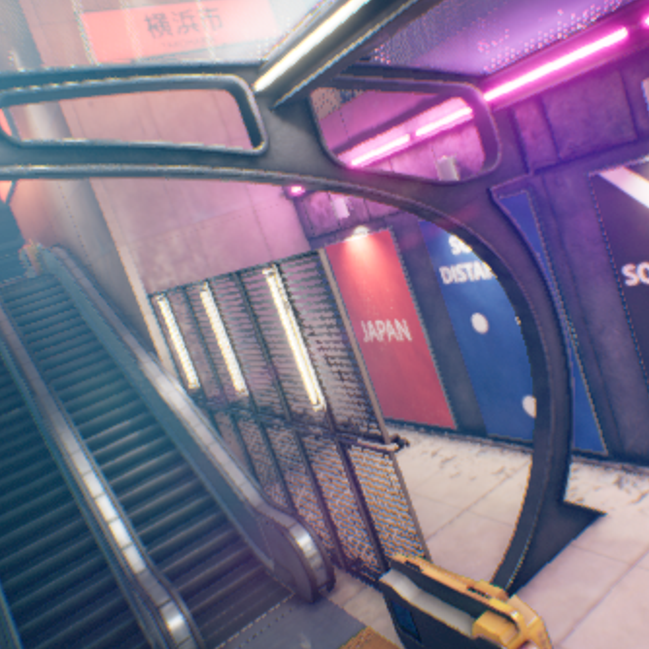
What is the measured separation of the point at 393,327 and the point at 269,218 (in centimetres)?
403

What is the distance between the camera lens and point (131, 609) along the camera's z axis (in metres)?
10.2

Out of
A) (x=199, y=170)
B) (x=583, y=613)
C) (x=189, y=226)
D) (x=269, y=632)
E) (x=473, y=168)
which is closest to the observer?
(x=199, y=170)

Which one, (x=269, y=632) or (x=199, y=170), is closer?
(x=199, y=170)

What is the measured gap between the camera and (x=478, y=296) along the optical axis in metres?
10.7

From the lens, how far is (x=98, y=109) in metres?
12.8

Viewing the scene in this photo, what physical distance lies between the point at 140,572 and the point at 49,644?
1818 mm

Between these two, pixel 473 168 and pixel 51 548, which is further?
pixel 51 548

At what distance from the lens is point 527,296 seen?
8142mm

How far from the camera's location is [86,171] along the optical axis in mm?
5434

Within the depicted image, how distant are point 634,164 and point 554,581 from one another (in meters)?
5.30

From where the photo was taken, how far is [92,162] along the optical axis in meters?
5.53

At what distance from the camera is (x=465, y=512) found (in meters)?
10.1

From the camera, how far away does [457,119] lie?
945cm

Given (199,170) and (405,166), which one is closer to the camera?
(199,170)

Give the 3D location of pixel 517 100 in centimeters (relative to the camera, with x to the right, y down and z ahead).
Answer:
(240, -278, 738)

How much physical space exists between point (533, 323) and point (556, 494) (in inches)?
91.4

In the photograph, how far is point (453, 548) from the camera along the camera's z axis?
9.23m

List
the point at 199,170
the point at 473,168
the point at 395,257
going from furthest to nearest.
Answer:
1. the point at 395,257
2. the point at 473,168
3. the point at 199,170

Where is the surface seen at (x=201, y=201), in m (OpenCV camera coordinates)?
(-2.69, -2.77, 13.85)

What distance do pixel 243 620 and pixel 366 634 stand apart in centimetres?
220

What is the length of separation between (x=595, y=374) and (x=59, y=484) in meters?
9.62

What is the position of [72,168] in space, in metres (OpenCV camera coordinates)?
(-2.13, -1.35, 5.38)
